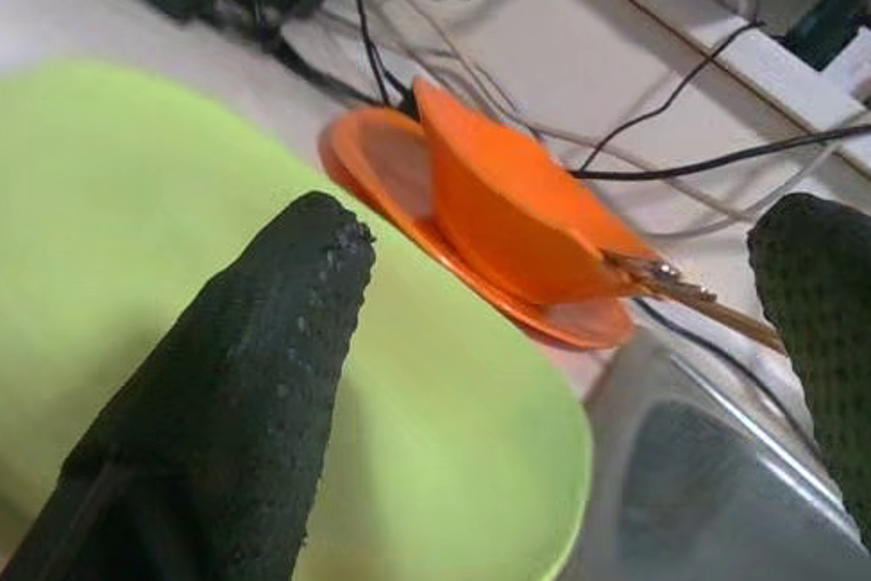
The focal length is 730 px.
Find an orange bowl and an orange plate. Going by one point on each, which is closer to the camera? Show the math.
Orange bowl: pixel (521, 220), depth ≈ 35.4 cm
Orange plate: pixel (378, 177), depth ≈ 40.8 cm
Depths: 35.4 < 40.8
Answer: orange bowl
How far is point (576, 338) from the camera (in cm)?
40.0
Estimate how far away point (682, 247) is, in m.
0.634
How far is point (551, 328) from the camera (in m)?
0.387
